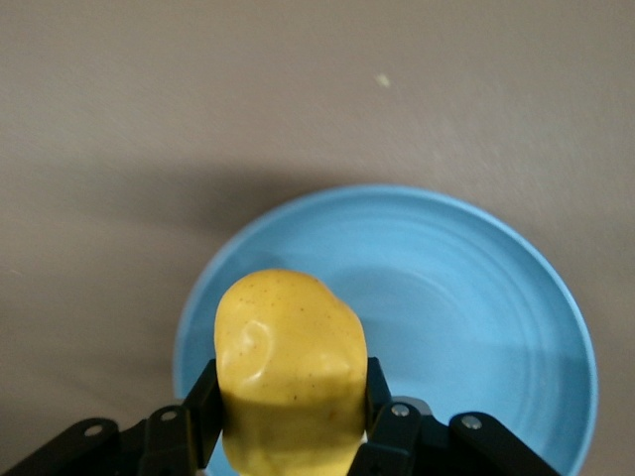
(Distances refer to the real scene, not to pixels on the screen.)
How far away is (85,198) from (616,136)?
0.266 meters

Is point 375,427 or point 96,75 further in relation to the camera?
point 96,75

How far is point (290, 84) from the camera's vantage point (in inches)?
7.34

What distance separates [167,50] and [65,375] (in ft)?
0.634

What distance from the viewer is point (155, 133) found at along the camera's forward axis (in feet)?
0.649

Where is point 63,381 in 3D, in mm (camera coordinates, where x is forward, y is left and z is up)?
(226, 152, -84)

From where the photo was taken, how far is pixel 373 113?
0.603 feet

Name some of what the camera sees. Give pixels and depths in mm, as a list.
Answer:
- potato (288, 367): 123 mm
- plate (467, 297): 184 mm

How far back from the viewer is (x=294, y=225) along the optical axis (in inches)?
7.20

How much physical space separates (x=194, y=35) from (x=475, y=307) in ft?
0.629

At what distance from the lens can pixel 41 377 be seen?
8.93 inches

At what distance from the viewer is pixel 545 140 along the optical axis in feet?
0.580

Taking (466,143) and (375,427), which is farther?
(466,143)

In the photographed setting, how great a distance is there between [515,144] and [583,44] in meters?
0.051

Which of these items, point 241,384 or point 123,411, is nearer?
point 241,384

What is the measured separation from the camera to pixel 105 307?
0.215 meters

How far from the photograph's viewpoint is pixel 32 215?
0.213 m

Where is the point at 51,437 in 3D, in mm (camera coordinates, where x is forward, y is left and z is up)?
(232, 164, -121)
